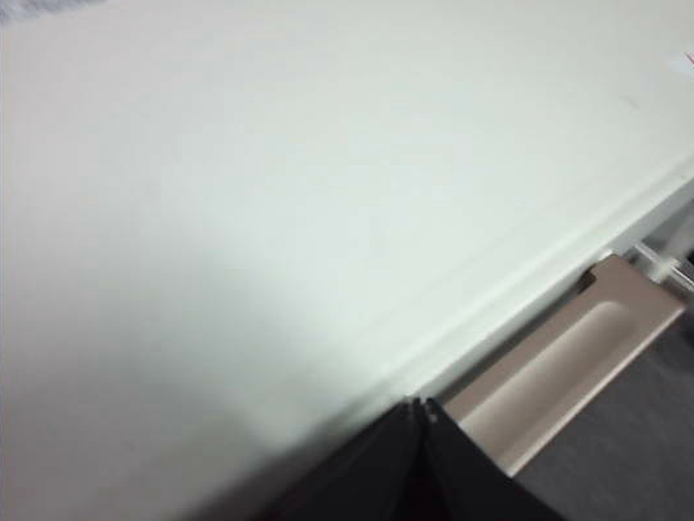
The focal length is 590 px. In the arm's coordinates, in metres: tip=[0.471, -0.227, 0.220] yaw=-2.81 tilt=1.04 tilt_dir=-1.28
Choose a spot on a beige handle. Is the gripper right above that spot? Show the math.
Beige handle: at (567, 373)
Where the gripper would land: (424, 448)
Error right in the picture ~ 0.038 m
Error up in the picture ~ 0.026 m
Picture right, in the arm's axes = (cos(yaw), sin(yaw)) = (cos(-2.81), sin(-2.81)) = (-0.946, -0.326)
Picture up, in the arm's axes = (-sin(yaw), cos(yaw)) = (0.326, -0.946)
Move = error right * picture right + error up * picture up = 0.038 * (-0.946, -0.326) + 0.026 * (0.326, -0.946) = (-0.027, -0.037) m
New position = tip + move = (0.471, -0.227) + (-0.027, -0.037) = (0.444, -0.264) m
Length of the move = sqrt((-0.027)**2 + (-0.037)**2) = 0.046 m
Lined up (within 0.02 m)? 0.046 >= 0.02, so no
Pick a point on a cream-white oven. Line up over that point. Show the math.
Cream-white oven: at (320, 185)
Where the gripper would land: (424, 448)
Error right in the picture ~ -0.030 m
Error up in the picture ~ 0.077 m
Picture right, in the arm's axes = (cos(yaw), sin(yaw)) = (cos(-2.81), sin(-2.81)) = (-0.946, -0.326)
Picture up, in the arm's axes = (-sin(yaw), cos(yaw)) = (0.326, -0.946)
Move = error right * picture right + error up * picture up = -0.030 * (-0.946, -0.326) + 0.077 * (0.326, -0.946) = (0.053, -0.063) m
New position = tip + move = (0.471, -0.227) + (0.053, -0.063) = (0.524, -0.290) m
Length of the move = sqrt(0.053**2 + (-0.063)**2) = 0.082 m
Lined up already (within 0.02 m)? 0.082 >= 0.02, so no
